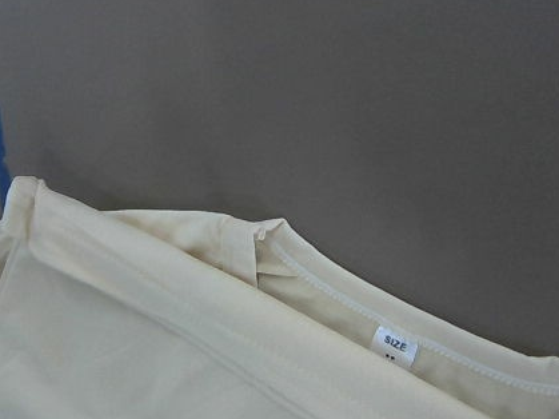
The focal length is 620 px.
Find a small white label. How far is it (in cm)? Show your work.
Location: (396, 348)
Edge pixels: (374, 338), (414, 356)
Span in the image = sqrt((414 - 374)^2 + (356 - 338)^2) = 44 px
True span: about 2.0 cm
Depth = focal length * true span / span in the image = 620 * 2.0 / 44 = 28.2 cm
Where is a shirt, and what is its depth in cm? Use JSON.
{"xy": [88, 335], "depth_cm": 33.6}
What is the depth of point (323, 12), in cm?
29.4
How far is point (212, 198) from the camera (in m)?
0.315
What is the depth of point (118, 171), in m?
0.332
